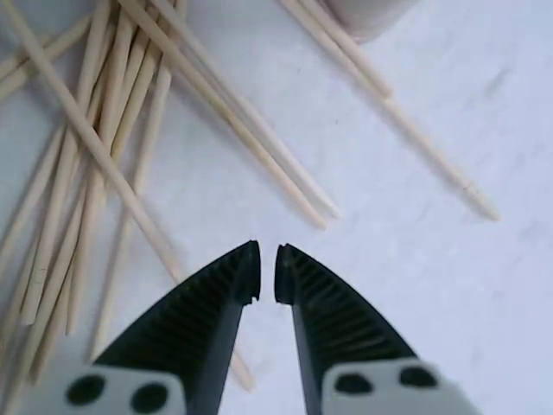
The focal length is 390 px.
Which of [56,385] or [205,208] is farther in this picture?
[205,208]

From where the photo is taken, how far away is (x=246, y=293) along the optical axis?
0.124 metres

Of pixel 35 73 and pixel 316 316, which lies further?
pixel 35 73

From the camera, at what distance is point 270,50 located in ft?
0.590

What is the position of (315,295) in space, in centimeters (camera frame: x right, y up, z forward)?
(0.9, -2.4, 10.8)

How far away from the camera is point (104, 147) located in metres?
0.169

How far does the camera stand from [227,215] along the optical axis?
0.184 meters

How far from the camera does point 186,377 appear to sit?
8.0 cm

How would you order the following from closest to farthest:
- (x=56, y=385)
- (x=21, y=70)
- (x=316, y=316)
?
(x=56, y=385)
(x=316, y=316)
(x=21, y=70)

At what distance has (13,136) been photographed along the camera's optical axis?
16.4 centimetres

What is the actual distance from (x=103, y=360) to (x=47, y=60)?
13.7 centimetres

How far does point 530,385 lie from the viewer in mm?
225

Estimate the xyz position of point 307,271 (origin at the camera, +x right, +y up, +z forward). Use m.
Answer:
(0.007, -0.020, 0.120)

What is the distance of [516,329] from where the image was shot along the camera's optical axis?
0.719 feet

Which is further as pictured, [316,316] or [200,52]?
[200,52]

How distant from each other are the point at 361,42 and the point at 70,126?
0.447 ft

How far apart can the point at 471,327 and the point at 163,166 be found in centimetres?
18.2

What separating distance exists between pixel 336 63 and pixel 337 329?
13.5 centimetres

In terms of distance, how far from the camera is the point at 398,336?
0.300 feet

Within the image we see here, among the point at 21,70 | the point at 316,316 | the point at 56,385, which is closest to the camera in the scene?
the point at 56,385

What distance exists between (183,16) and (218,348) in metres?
0.141

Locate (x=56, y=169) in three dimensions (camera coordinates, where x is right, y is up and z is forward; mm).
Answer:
(-99, 17, 170)
